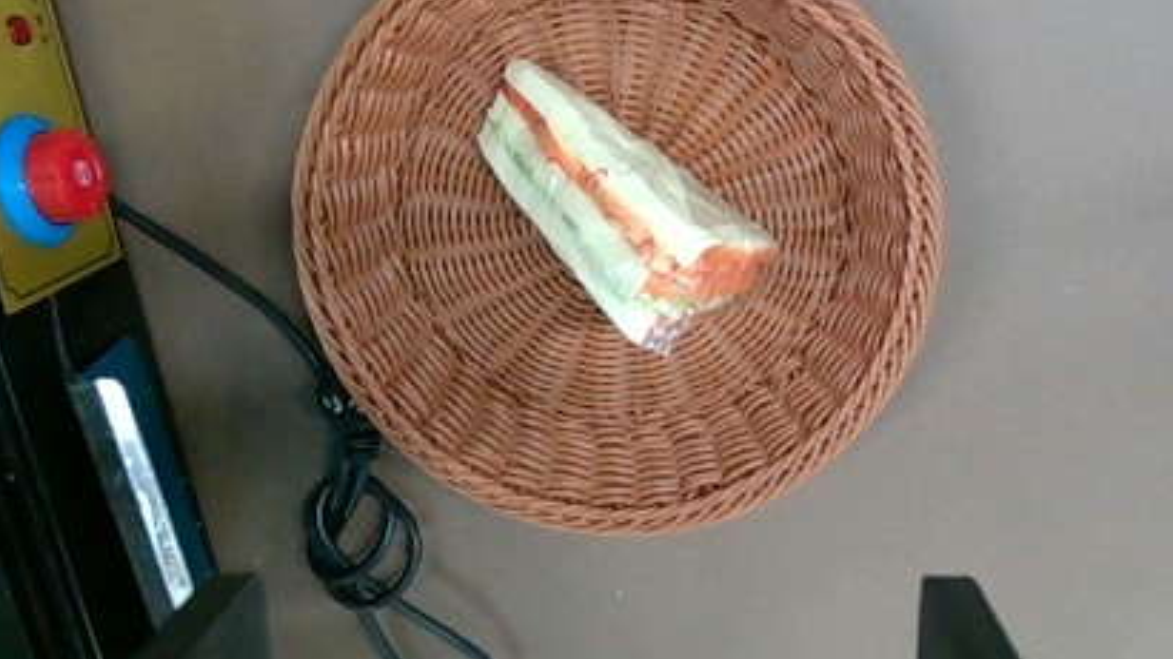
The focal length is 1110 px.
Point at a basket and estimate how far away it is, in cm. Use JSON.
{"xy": [672, 12], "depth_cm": 51.7}
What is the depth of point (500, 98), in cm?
51.1
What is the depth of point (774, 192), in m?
0.53
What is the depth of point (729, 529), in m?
0.60
